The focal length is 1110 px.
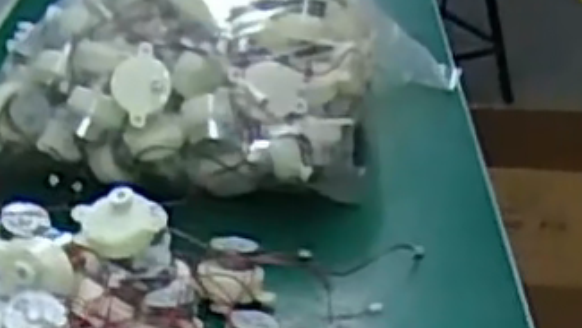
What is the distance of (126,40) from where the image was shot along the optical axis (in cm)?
61.8

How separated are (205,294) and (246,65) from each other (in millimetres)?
130

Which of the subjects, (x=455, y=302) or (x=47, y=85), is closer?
(x=455, y=302)

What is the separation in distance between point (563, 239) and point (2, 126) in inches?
39.59

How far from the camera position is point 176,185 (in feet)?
2.035

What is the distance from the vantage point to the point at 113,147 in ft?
2.024

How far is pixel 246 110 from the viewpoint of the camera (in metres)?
0.592

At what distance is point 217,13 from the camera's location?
612 mm

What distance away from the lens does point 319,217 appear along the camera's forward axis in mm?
604

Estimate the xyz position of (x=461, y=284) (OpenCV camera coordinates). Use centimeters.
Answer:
(8.6, 6.1, 56.5)

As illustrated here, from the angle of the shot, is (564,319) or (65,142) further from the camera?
(564,319)

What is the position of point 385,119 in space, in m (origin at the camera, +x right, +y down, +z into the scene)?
(0.061, -0.029, 0.709)

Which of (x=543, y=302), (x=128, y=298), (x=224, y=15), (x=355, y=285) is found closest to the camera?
(x=128, y=298)

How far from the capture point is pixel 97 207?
523 mm

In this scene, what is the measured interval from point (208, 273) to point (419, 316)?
0.343ft

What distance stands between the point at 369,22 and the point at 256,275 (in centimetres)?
22.9

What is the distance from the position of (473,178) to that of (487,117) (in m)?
0.875

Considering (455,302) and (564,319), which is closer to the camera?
(455,302)

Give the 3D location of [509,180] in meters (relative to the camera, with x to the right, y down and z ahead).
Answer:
(0.293, 0.022, 1.483)

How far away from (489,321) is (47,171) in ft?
0.869

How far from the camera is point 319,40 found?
622 mm

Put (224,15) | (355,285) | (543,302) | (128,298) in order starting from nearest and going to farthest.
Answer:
(128,298), (355,285), (224,15), (543,302)

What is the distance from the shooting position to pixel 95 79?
0.611 meters
